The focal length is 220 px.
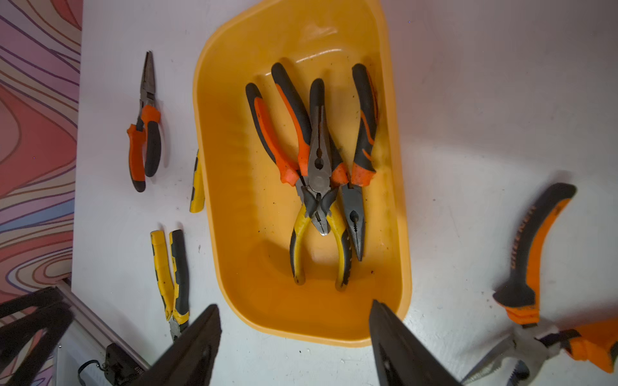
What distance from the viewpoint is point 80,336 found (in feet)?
1.489

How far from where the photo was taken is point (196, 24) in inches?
11.16

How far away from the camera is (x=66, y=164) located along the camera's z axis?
44.6 centimetres

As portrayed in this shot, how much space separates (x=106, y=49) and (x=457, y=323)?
59.7 cm

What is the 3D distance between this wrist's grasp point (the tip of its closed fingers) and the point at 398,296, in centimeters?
9.2

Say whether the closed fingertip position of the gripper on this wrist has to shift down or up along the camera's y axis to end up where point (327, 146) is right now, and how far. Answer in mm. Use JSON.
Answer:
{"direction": "up", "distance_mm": 90}

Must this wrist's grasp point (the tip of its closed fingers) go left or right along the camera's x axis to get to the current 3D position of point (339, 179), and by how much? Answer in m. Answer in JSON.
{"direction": "right", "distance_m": 0.035}

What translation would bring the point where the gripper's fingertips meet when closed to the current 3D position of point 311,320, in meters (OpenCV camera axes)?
(0.008, 0.055, 0.097)

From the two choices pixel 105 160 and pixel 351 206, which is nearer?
pixel 351 206

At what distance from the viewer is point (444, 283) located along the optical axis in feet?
0.629

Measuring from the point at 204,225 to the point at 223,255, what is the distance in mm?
100

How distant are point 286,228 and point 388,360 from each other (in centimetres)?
17.5

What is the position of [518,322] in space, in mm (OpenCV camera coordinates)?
(161, 89, 160)

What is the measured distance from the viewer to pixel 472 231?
181 millimetres

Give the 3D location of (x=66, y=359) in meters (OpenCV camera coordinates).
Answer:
(-0.528, 0.350, 0.485)

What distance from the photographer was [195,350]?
7.1 centimetres

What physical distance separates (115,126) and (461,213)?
0.503 meters

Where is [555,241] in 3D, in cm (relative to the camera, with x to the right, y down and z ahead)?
(19.1, 3.4, 16.2)

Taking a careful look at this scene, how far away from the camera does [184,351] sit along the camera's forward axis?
0.221 ft

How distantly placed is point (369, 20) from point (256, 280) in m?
0.240

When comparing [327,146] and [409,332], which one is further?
[327,146]

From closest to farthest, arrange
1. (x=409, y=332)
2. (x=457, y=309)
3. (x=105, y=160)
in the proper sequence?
1. (x=409, y=332)
2. (x=457, y=309)
3. (x=105, y=160)

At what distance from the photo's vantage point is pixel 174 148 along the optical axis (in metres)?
0.315

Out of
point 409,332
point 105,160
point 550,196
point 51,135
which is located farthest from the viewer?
point 51,135

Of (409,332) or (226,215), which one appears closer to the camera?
(409,332)

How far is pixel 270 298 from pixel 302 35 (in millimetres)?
235

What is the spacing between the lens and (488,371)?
0.577ft
